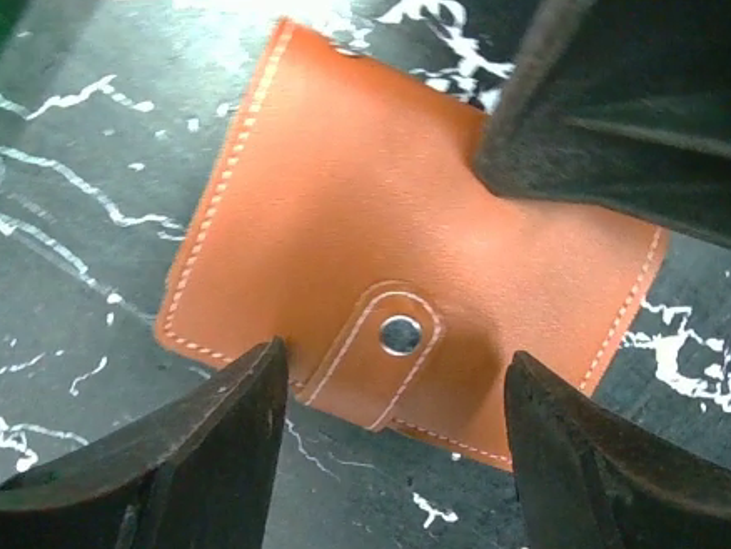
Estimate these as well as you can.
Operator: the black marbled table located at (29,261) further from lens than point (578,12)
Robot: yes
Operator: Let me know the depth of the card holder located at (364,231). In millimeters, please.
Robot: approx. 148mm
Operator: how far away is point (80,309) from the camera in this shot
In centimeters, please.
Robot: approx. 16.5cm
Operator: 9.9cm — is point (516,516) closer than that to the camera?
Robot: no
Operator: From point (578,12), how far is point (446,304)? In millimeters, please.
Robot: approx. 80mm
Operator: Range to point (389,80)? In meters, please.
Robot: approx. 0.145m
